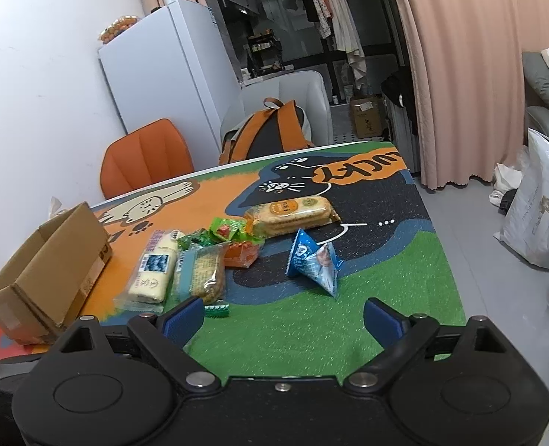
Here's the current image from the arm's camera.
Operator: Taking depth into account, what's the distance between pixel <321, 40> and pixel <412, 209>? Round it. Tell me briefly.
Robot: 3.18 m
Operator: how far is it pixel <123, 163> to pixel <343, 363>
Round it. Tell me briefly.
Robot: Best guess: 1.33 m.
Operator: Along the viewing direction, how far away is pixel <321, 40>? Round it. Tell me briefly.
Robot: Its depth is about 2.66 m.
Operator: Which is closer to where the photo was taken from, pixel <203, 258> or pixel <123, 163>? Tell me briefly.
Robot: Pixel <203, 258> is closer to the camera.
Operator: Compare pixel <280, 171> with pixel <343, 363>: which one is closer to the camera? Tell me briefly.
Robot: Pixel <343, 363> is the nearer one.
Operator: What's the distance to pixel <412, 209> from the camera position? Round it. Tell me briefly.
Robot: Depth: 0.28 m.
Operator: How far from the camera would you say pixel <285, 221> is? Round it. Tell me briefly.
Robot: 0.30 m or so.
